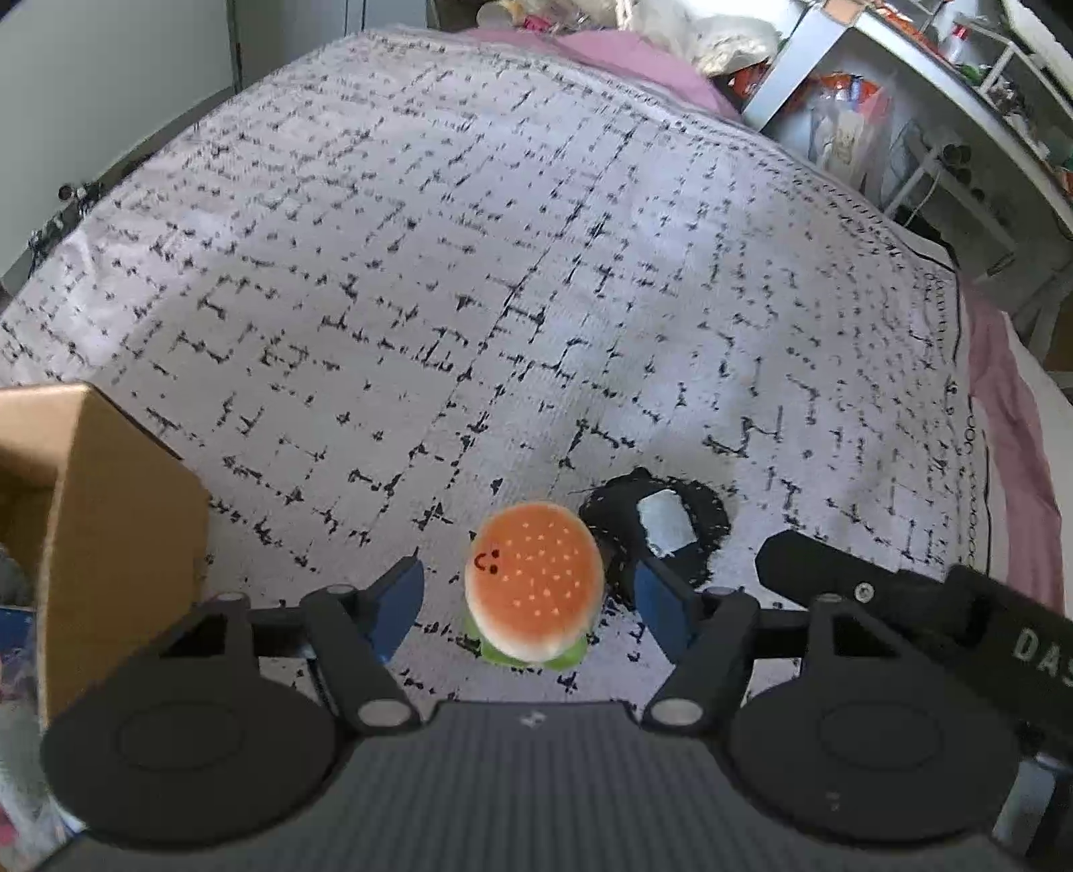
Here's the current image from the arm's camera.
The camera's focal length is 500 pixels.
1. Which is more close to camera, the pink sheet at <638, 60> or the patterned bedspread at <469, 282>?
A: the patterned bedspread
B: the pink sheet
A
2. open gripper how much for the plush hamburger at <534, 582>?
5 cm.
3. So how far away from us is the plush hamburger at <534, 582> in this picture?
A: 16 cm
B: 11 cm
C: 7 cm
A
